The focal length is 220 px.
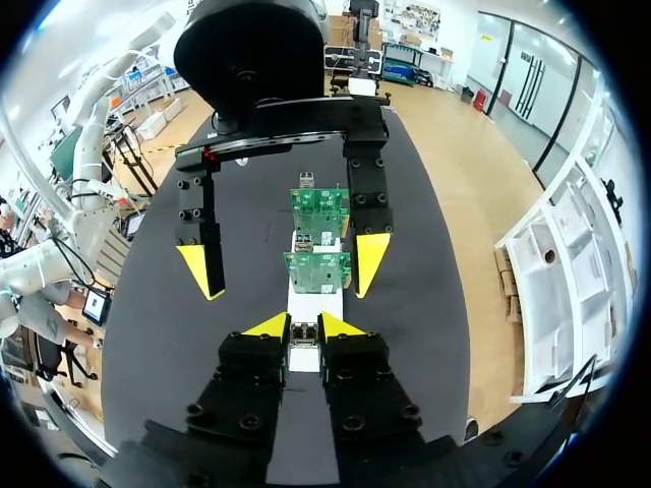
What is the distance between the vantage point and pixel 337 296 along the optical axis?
288 millimetres

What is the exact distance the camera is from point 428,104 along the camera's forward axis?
7.383 ft

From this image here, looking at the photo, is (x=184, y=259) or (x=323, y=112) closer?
(x=323, y=112)

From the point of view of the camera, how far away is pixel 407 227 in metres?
0.370

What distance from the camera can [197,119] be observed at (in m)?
2.203

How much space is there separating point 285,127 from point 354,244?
0.077 m

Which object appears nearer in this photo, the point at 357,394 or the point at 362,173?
the point at 357,394

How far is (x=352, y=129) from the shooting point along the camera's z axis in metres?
0.108

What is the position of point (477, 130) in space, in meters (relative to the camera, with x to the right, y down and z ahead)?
(2.231, -1.438, 1.984)

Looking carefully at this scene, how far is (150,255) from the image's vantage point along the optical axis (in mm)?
353

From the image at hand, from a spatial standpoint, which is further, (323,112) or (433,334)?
(433,334)

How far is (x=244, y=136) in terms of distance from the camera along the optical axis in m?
0.116

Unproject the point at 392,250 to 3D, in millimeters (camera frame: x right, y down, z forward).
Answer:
(136, 23, 347)

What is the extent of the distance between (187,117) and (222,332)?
124.25 inches

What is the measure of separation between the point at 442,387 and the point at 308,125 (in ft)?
1.212

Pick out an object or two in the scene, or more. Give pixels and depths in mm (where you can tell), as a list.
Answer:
- small metal optical module [303,333]
- white holder [305,302]: 293 mm

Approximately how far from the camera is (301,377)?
248 mm

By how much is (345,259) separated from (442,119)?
2.859 metres
